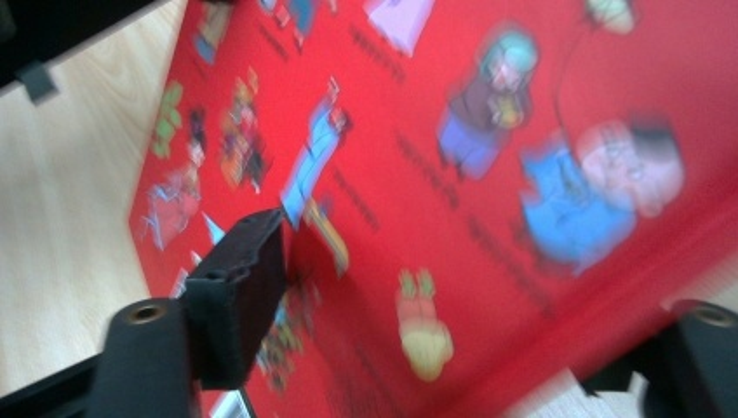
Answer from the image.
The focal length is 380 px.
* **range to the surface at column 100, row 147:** 10 in
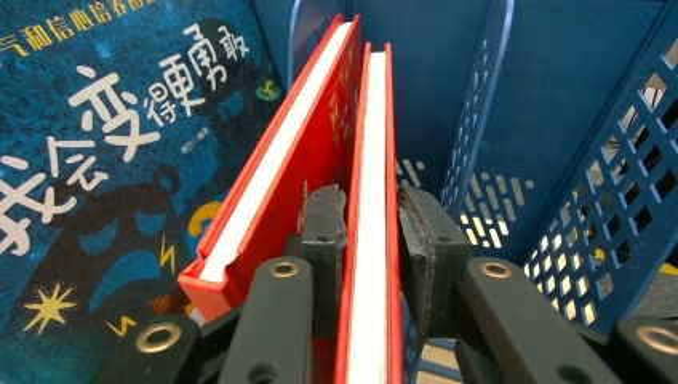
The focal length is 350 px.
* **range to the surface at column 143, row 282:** 7 in
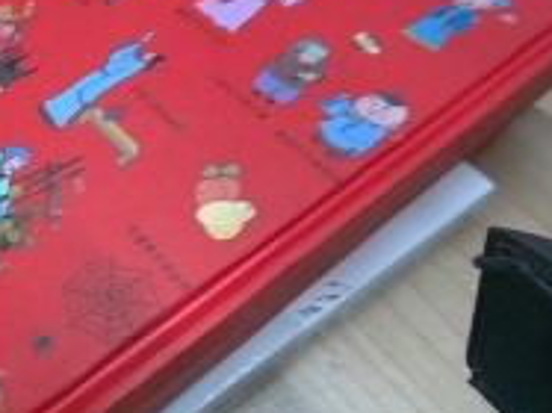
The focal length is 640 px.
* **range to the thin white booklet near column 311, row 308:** 6 in
